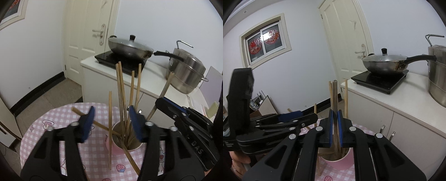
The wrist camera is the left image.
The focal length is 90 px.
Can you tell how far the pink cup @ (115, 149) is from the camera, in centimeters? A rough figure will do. 16 centimetres.
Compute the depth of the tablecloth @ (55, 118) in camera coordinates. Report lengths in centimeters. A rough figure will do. 25 centimetres.
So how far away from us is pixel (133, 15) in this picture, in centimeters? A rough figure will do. 57 centimetres.
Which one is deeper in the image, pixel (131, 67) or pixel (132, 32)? Pixel (132, 32).
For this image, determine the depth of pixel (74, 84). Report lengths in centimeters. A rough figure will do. 145 centimetres.
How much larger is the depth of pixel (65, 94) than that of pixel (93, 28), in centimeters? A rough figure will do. 40 centimetres.
